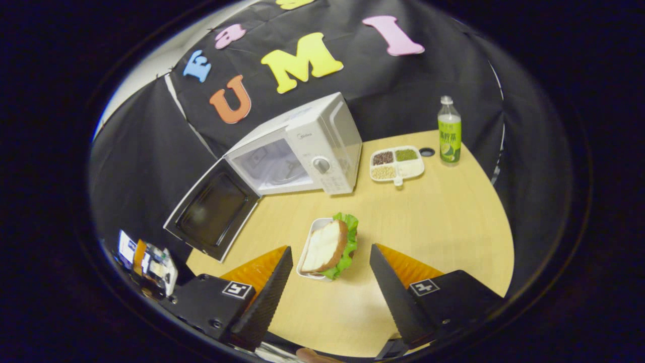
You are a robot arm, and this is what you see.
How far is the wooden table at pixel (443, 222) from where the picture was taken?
270 mm

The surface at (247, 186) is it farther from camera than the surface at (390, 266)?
Yes

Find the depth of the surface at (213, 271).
434 mm

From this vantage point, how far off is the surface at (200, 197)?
445 mm

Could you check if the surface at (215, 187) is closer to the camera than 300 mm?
No

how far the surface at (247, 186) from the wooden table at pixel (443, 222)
681 mm

